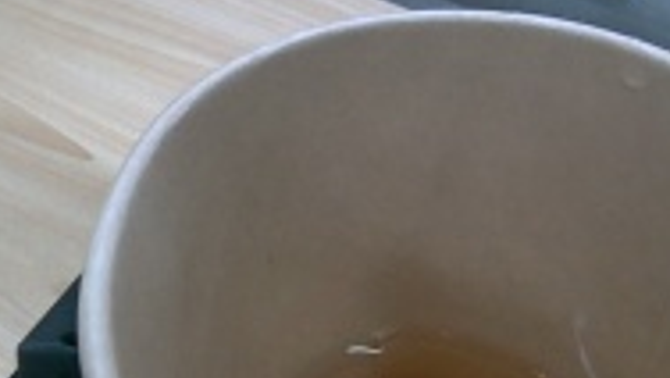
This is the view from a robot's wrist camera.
larger camera distance the point at [8, 123] or the point at [600, 144]	The point at [8, 123].
sensor-to-point at [240, 212] distance	95 millimetres.
estimated depth of the point at [383, 65]	98 millimetres.
the point at [461, 344] depth (from camera)	130 millimetres.
